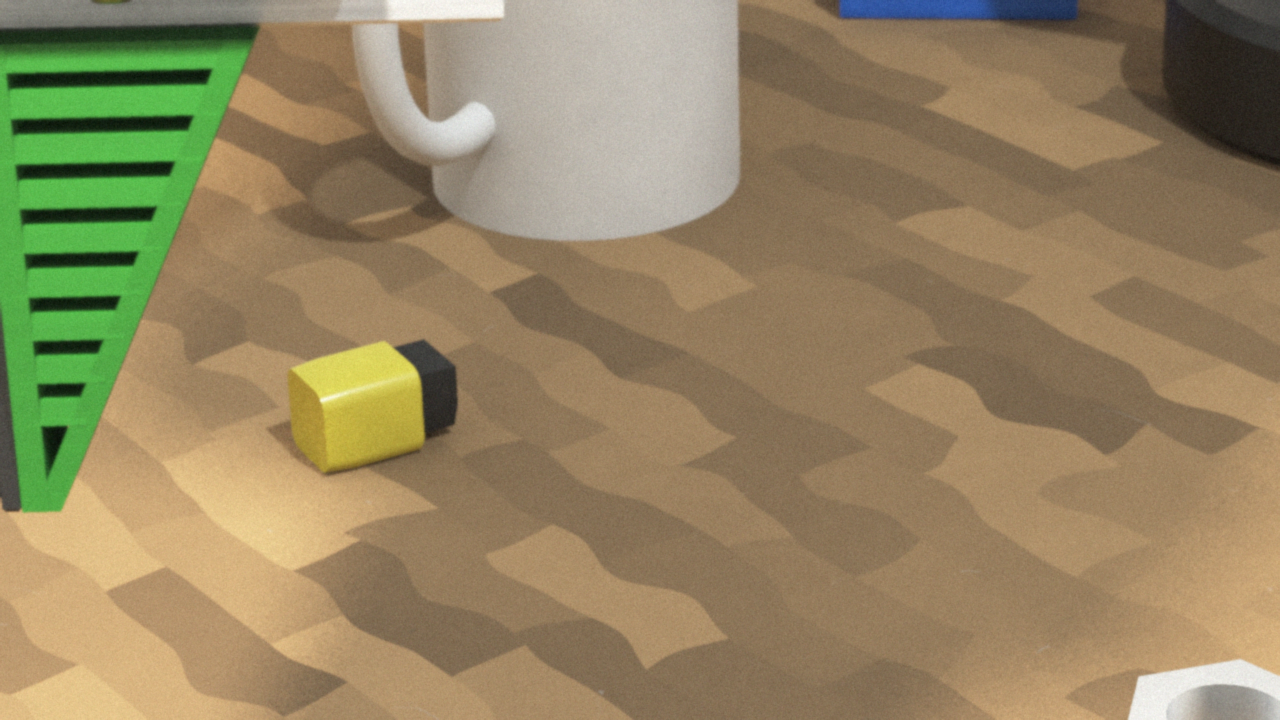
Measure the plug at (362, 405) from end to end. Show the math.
Physical size: about 3.5 cm
Opposite edges: (291, 424), (456, 381)
Size in pixels = sqrt((456 - 291)^2 + (424 - 381)^2) = 171 px
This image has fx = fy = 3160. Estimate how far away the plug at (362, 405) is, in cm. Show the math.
Distance = focal length * physical size / size in pixels = 3160 * 3.5 / 171 = 64.7 cm
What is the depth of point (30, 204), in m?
0.329
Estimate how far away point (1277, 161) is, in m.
0.762
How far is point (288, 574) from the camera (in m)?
0.604
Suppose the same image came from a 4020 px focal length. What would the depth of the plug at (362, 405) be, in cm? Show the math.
Distance = focal length * physical size / size in pixels = 4020 * 3.5 / 171 = 82.3 cm
